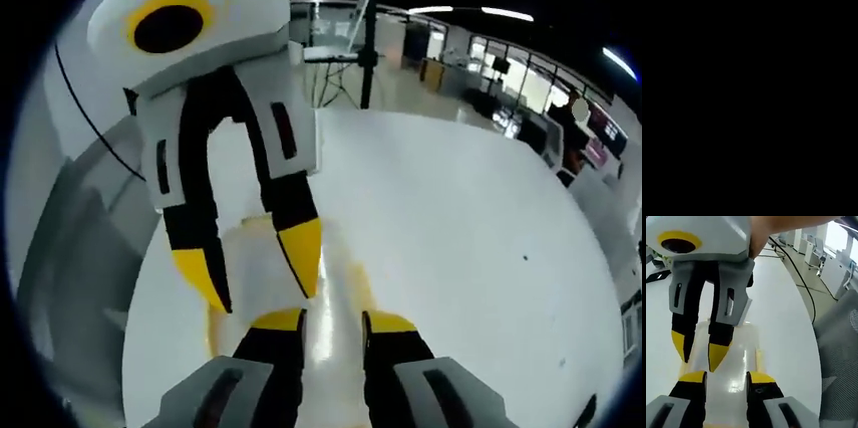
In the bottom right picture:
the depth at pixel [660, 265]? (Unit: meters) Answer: 0.450 meters
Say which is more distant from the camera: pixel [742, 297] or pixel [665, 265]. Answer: Pixel [665, 265]
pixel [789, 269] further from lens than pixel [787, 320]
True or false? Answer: True
